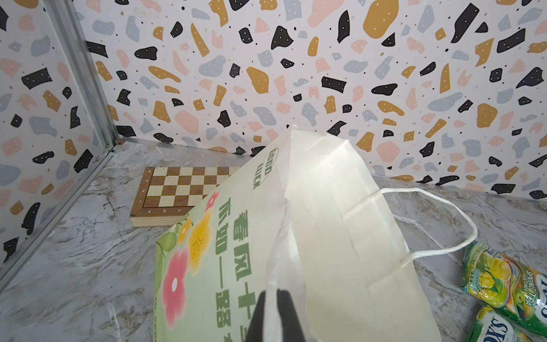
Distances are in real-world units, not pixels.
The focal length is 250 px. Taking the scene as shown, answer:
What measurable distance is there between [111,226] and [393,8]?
2.028ft

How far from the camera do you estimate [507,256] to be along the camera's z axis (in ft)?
1.69

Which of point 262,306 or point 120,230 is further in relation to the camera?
point 120,230

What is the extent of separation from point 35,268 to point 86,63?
0.36 metres

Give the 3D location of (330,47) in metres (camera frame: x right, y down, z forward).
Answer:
(0.110, -0.224, 0.478)

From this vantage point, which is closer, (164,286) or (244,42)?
(164,286)

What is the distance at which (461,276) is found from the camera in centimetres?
47.2

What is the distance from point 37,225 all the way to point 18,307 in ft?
0.60

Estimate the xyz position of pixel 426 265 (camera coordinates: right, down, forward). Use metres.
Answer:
(0.291, 0.167, 0.479)

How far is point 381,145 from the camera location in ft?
2.01

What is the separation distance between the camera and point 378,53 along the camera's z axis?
0.48 metres

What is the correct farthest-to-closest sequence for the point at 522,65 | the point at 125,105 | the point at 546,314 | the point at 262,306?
the point at 125,105, the point at 522,65, the point at 546,314, the point at 262,306

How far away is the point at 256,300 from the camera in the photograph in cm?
11.1

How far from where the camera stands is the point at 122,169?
558mm

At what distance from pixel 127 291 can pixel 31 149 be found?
0.31 metres

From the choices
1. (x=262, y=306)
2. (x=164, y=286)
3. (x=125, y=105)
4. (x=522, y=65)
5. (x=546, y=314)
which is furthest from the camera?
(x=125, y=105)

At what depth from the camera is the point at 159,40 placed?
49.4cm

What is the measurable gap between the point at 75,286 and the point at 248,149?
410mm

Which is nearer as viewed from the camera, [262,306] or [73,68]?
[262,306]

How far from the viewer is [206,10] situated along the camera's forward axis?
45.2 cm

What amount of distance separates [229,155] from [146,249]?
0.941ft

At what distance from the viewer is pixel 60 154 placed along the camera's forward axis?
525mm

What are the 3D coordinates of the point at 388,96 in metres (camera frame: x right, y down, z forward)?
(0.248, -0.149, 0.532)
